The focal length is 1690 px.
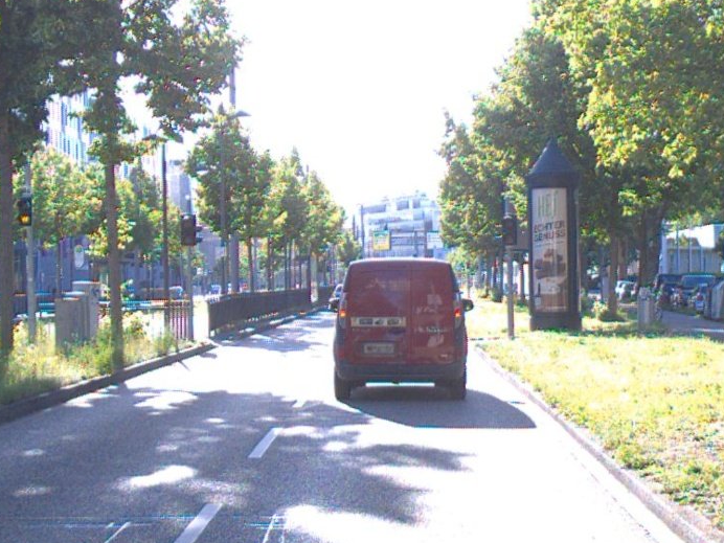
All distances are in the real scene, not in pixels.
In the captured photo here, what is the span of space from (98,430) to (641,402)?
5735 millimetres

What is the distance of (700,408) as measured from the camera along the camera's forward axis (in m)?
17.0

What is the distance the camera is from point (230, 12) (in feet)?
117

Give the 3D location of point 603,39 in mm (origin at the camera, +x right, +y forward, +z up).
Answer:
(4806, 33490, 4419)

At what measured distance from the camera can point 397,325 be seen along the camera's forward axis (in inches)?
833

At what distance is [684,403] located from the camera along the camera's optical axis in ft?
57.6

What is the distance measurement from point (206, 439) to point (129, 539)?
20.8 feet

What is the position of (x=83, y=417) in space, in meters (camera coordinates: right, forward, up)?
(-3.12, 19.13, -1.56)

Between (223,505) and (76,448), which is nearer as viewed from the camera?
(223,505)

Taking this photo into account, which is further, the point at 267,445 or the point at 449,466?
the point at 267,445

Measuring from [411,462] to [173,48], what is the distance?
20490 millimetres

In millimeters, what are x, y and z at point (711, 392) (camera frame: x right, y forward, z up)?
(3994, 19107, -1323)

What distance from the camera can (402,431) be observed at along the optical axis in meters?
16.9

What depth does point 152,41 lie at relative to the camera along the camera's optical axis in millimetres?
36024

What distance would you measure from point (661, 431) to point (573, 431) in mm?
1930

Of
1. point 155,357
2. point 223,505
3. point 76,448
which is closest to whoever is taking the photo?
point 223,505

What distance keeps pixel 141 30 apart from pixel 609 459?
2204 cm

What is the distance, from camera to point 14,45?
24756mm

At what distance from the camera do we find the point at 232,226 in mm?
54908

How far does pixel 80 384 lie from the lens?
23036mm

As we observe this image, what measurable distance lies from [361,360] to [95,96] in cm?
1498

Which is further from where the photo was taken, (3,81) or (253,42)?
(253,42)

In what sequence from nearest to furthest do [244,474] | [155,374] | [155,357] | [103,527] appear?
1. [103,527]
2. [244,474]
3. [155,374]
4. [155,357]
